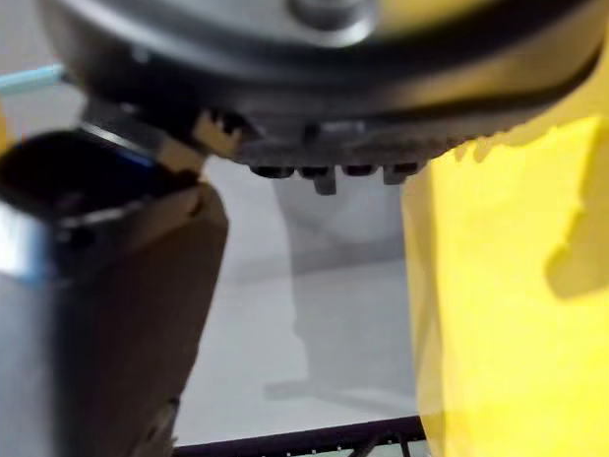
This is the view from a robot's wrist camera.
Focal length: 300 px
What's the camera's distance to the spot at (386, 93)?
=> 45 mm
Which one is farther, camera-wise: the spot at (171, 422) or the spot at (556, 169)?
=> the spot at (556, 169)
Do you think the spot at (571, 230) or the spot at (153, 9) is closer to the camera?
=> the spot at (153, 9)
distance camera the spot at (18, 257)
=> 29 mm
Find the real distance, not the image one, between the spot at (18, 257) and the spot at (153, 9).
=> 33 mm
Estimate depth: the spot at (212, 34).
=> 40 mm
